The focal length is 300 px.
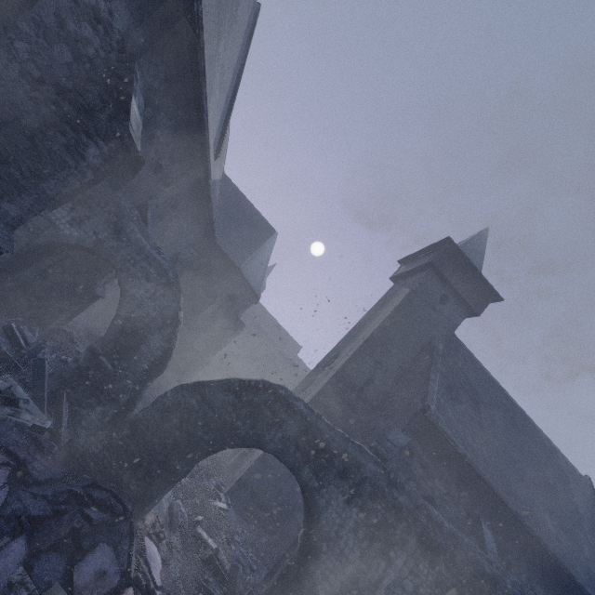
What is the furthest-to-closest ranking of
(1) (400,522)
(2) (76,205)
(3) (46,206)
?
(2) (76,205)
(1) (400,522)
(3) (46,206)

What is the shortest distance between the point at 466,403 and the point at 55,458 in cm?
1420

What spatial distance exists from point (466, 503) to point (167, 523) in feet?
33.0

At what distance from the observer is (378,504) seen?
6141mm

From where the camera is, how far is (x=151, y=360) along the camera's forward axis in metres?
7.00

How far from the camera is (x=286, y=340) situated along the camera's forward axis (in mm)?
51438

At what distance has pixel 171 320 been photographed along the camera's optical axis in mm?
7316

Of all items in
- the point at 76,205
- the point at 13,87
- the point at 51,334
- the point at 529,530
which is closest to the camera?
the point at 13,87

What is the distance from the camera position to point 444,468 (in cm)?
1074

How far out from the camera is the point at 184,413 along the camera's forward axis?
19.3ft

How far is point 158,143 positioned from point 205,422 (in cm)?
696

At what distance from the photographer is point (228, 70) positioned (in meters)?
9.59

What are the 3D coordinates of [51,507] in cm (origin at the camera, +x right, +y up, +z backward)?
(-341, -291, -413)

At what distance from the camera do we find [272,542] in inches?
425

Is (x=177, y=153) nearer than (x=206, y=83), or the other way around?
(x=206, y=83)

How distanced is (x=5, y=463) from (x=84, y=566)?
72.2 inches

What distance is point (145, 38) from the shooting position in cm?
538

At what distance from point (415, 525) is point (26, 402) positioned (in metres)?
7.81

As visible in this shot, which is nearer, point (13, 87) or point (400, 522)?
point (13, 87)

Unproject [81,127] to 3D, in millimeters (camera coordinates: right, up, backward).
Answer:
(-3675, 2885, -5059)

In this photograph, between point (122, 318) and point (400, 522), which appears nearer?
point (400, 522)

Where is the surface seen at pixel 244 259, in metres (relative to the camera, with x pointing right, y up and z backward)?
(-3.39, 2.43, -19.22)

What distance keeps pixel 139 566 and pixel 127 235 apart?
688cm
